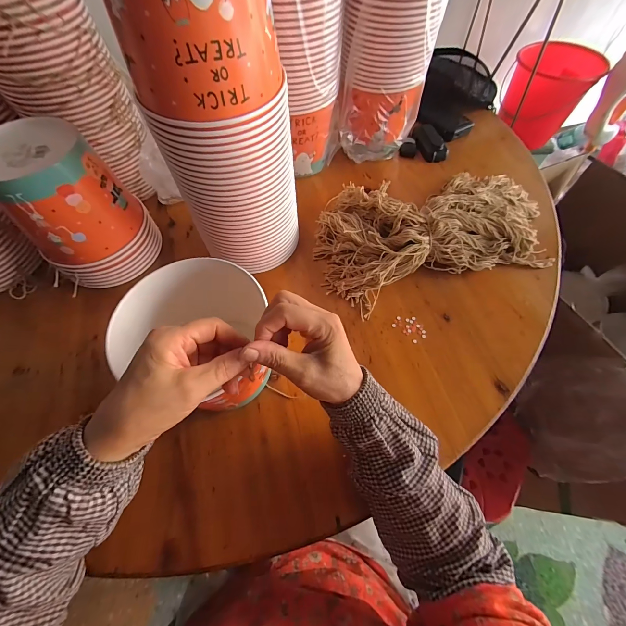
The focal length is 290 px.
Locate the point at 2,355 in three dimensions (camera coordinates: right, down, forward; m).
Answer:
(-0.462, 0.063, 0.431)

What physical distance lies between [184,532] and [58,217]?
16.28 inches

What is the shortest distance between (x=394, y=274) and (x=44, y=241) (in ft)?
1.659

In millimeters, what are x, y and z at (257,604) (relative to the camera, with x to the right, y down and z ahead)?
(-60, 316, 314)

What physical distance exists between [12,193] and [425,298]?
0.557 metres

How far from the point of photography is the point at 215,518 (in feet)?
1.079

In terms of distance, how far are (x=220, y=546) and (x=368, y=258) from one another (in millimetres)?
423

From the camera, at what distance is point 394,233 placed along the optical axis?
466 millimetres

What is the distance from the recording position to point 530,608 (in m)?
0.238

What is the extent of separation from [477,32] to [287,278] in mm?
1336

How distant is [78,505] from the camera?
186mm

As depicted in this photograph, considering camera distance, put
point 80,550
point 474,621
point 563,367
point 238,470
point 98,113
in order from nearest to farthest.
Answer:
point 80,550
point 474,621
point 238,470
point 98,113
point 563,367

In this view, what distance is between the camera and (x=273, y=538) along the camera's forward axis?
32.2 centimetres

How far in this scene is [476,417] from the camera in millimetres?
375

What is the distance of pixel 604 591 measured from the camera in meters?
0.828

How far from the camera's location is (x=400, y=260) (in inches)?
18.05

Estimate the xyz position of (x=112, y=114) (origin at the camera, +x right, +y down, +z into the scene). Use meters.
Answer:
(-0.324, -0.320, 0.467)

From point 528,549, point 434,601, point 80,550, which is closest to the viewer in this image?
point 80,550

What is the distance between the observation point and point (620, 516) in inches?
22.45

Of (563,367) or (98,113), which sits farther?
(563,367)

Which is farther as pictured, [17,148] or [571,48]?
[571,48]

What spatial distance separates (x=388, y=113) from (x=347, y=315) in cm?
40.6

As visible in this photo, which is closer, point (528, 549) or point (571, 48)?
point (528, 549)
